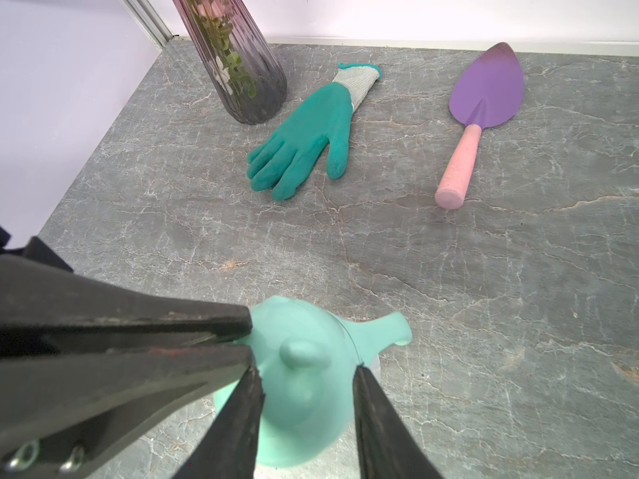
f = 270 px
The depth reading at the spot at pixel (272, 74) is 0.371 metres.
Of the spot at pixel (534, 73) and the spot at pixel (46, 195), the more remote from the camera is the spot at pixel (46, 195).
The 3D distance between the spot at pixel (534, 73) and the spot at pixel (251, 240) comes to 0.384 metres.
